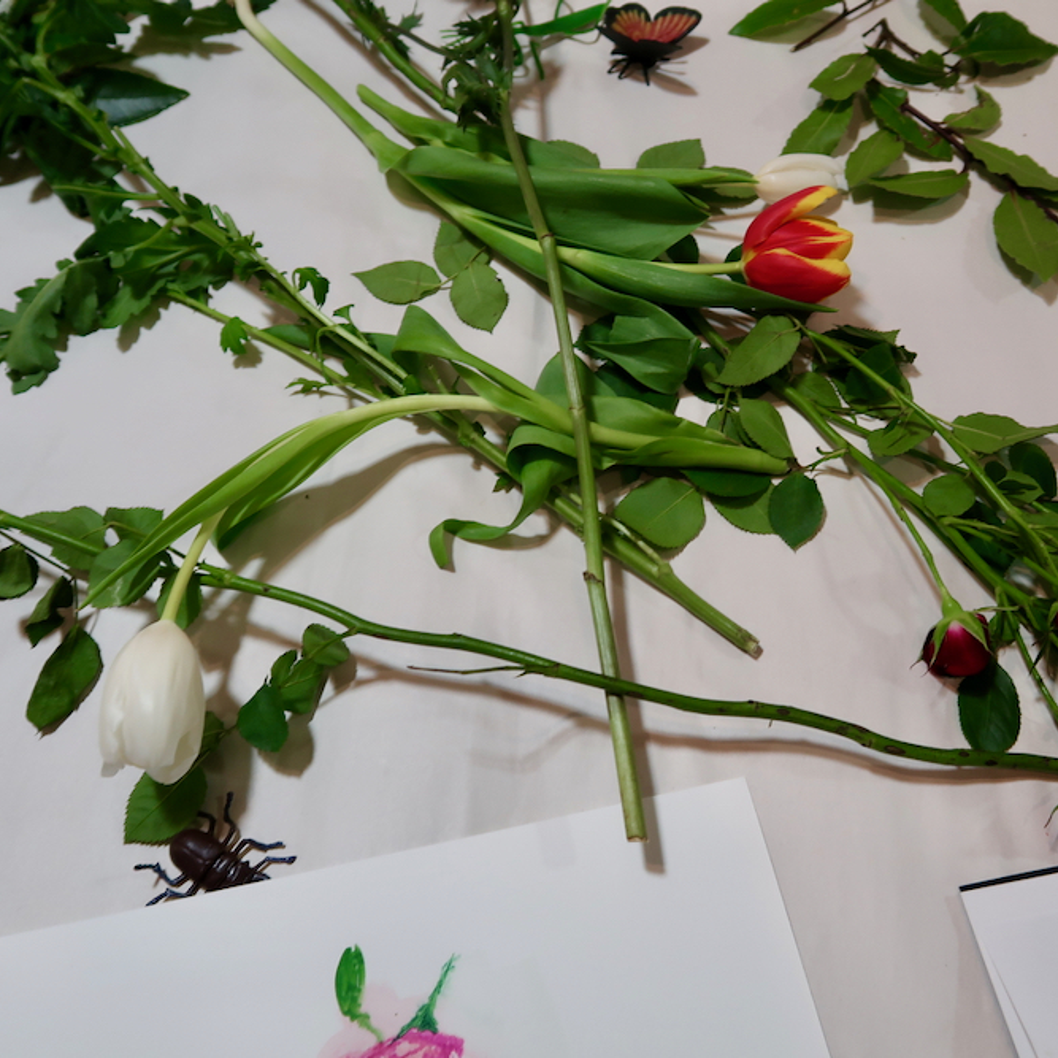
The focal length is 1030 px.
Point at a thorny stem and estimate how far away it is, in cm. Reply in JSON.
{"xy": [644, 690], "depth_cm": 39.2}
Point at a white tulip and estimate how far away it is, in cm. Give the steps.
Location: (153, 705)
Edges: (151, 778), (164, 619)
Apparent size = sqrt((164 - 151)^2 + (778 - 619)^2) = 160 px
Actual size: about 5.6 cm
Depth = focal length * actual size / apparent size = 1030 * 5.6 / 160 = 36.0 cm
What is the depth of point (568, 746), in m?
0.421
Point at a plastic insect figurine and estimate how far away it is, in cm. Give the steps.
Location: (213, 858)
Edges: (135, 870), (281, 843)
Apparent size = sqrt((281 - 135)^2 + (870 - 843)^2) = 148 px
Actual size: about 5.7 cm
Depth = focal length * actual size / apparent size = 1030 * 5.7 / 148 = 39.7 cm
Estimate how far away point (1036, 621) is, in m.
0.417
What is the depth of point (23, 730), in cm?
42.0
